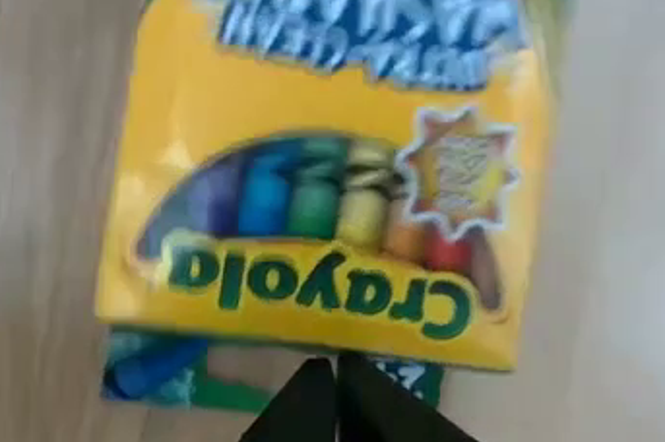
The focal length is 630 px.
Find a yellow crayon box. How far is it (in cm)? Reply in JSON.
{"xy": [322, 220], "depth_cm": 9.7}
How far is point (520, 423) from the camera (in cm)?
14.0
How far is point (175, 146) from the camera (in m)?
0.094
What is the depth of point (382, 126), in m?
0.097
